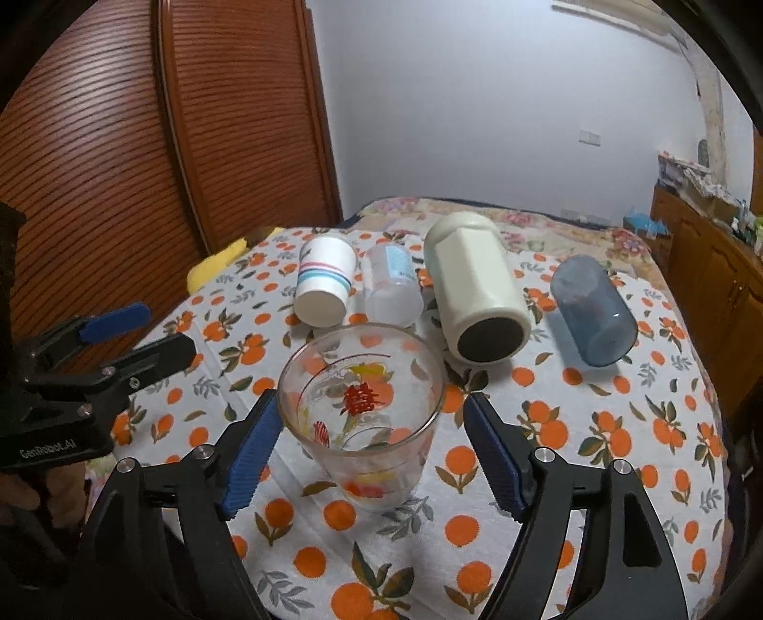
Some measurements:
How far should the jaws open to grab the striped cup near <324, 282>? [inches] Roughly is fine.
2 inches
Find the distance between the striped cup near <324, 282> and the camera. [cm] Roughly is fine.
27 centimetres
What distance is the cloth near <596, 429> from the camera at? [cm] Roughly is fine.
17 centimetres
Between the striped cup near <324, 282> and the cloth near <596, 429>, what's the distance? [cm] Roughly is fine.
27 centimetres
